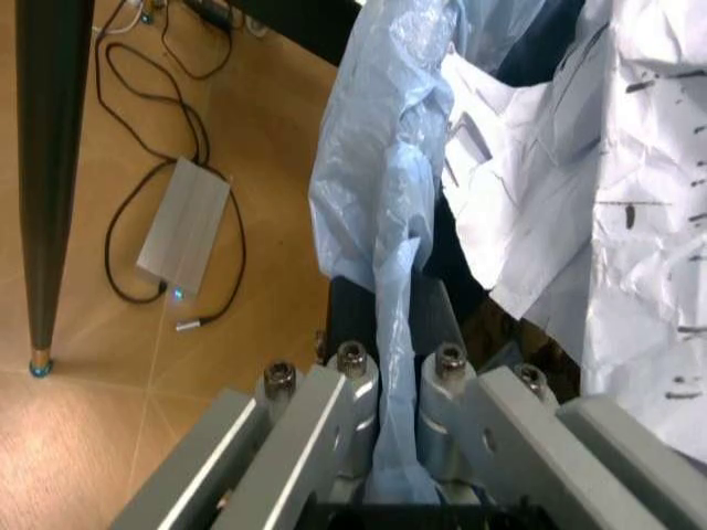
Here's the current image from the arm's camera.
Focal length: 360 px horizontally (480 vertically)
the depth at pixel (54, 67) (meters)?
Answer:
0.289 m or so.
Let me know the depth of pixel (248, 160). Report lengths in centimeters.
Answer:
I'd say 103.4 cm.
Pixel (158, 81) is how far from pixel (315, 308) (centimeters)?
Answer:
approx 63.4 cm
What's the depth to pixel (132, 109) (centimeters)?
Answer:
Estimated at 90.1 cm.
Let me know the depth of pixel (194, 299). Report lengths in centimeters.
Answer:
I'd estimate 83.6 cm.
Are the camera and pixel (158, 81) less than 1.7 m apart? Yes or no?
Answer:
yes
